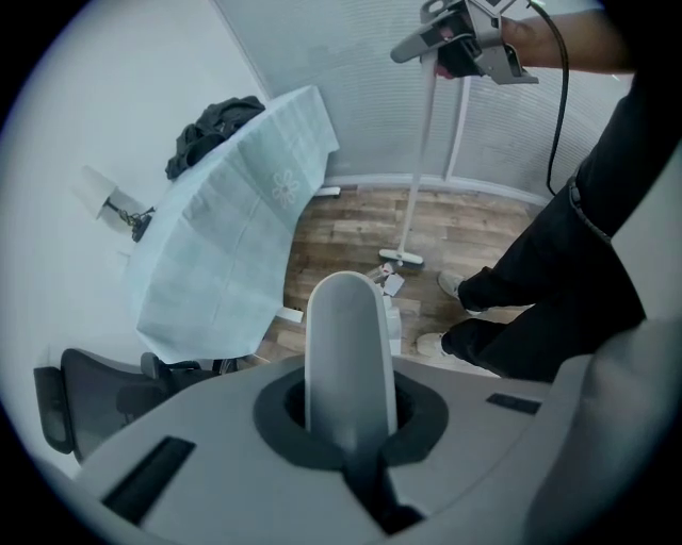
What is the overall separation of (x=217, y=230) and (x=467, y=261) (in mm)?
1137

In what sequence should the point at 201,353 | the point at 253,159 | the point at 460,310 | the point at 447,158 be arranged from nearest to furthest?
the point at 201,353, the point at 253,159, the point at 460,310, the point at 447,158

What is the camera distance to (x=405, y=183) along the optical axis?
3.564 feet

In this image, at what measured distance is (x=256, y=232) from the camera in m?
0.48

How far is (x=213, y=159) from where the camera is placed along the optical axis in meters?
0.34

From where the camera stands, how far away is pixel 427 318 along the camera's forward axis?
29.52 inches

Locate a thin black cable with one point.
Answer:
[562,108]

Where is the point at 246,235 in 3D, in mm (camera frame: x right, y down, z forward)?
(-291, -107, 441)

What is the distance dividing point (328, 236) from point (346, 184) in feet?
1.74

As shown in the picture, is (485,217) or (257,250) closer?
(257,250)

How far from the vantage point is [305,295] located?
3.159 ft

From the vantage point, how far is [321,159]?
0.78m

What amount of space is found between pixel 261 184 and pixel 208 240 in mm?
261

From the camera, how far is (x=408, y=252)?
90.6cm

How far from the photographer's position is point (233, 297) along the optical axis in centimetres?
41.0

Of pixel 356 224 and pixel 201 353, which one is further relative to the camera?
pixel 356 224

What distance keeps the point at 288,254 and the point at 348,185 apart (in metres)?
0.92

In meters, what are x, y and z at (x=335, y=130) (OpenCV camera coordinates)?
(-0.049, -0.917, 0.849)
